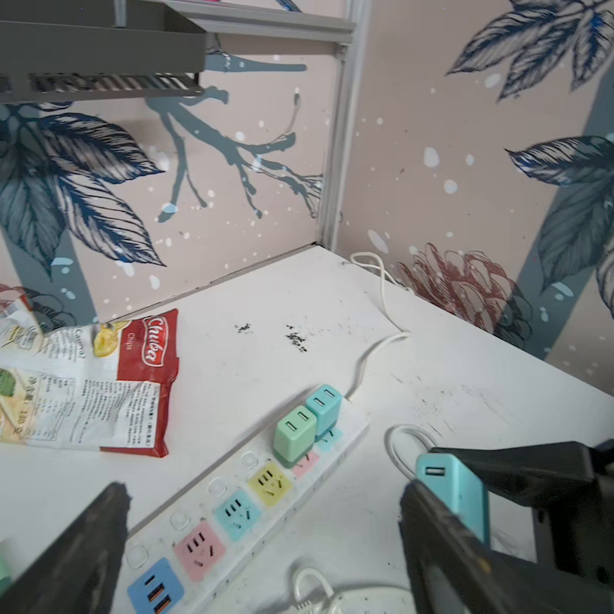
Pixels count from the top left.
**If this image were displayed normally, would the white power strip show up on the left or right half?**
left

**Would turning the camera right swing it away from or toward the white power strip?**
away from

